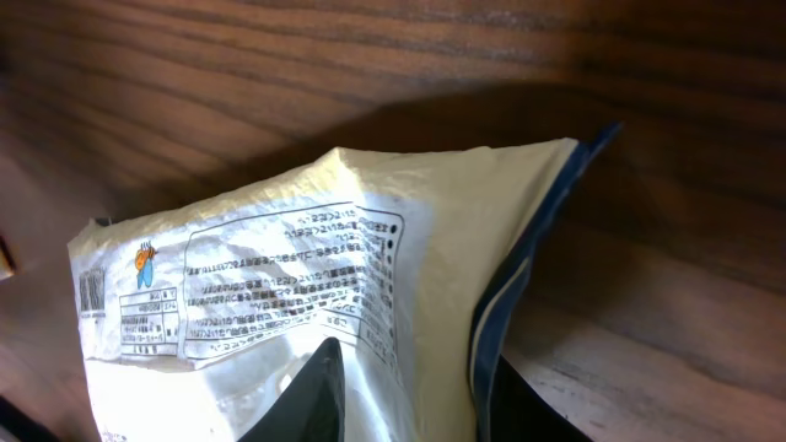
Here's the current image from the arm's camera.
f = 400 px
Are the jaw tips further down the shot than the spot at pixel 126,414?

no

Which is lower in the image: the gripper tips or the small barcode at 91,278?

the gripper tips

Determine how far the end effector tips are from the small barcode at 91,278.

14.3 cm

